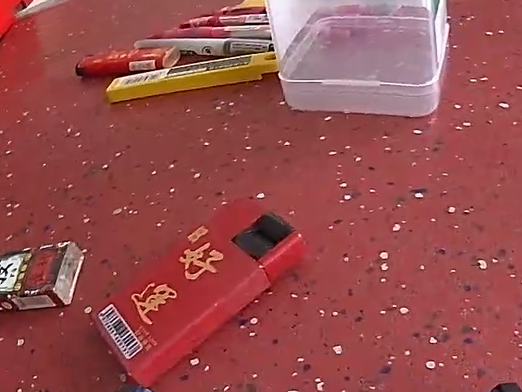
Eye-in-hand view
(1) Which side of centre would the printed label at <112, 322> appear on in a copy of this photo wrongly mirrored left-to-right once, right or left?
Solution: right
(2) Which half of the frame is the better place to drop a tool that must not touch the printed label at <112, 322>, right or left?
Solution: right
